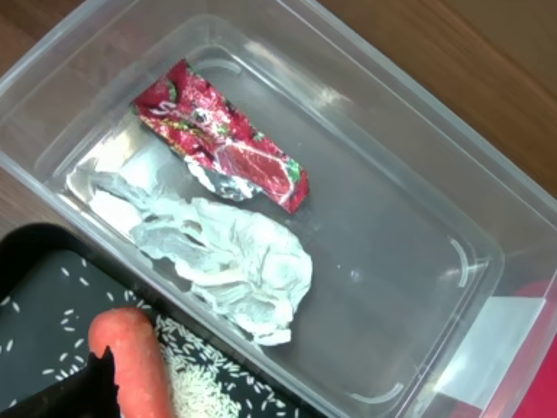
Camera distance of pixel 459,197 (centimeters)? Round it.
34 cm
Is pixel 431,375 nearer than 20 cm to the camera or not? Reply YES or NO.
NO
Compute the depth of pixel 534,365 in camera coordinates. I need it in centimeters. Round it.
25 cm
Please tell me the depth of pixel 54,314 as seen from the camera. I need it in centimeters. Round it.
33 cm
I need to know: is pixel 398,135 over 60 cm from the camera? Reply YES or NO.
NO
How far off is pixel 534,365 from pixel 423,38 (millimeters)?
301 mm
